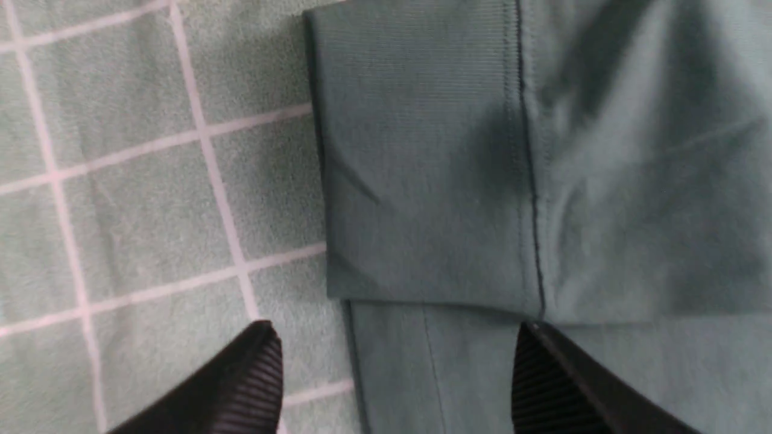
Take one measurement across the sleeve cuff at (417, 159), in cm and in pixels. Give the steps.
Actual size ≈ 5.8 cm
Edge pixels: (321, 168), (529, 150)
Size in pixels = sqrt((529 - 321)^2 + (168 - 150)^2) = 209 px
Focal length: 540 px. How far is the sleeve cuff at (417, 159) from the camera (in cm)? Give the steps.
Depth = focal length * actual size / size in pixels = 540 * 5.8 / 209 = 15.0 cm
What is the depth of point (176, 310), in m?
0.15
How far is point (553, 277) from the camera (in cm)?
15.2
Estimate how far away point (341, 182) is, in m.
0.15
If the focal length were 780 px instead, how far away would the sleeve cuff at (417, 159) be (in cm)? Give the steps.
Depth = focal length * actual size / size in pixels = 780 * 5.8 / 209 = 21.6 cm
